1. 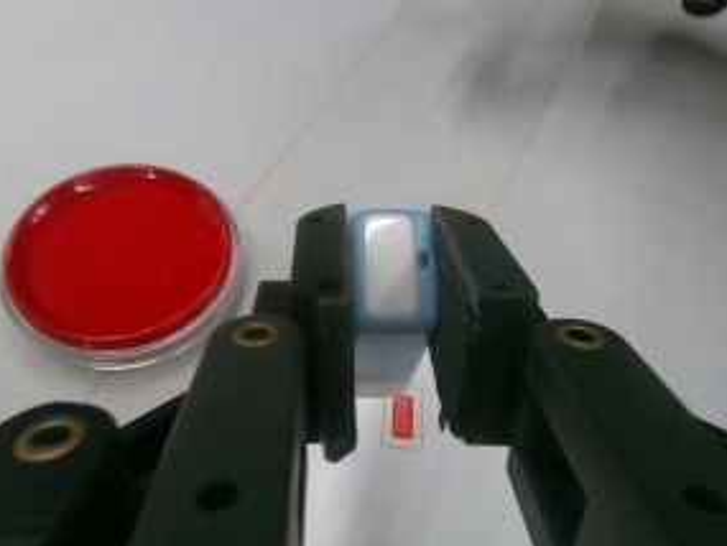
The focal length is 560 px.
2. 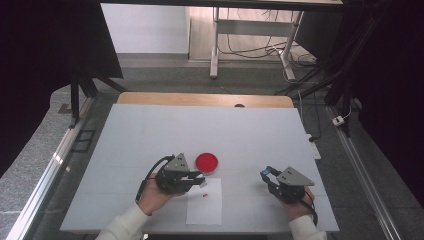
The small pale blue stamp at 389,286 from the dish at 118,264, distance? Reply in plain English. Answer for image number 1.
The distance is about 123 millimetres.
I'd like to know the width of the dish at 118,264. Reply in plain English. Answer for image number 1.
73 millimetres, roughly.
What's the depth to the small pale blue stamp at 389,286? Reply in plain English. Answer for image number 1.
Looks like 103 millimetres.
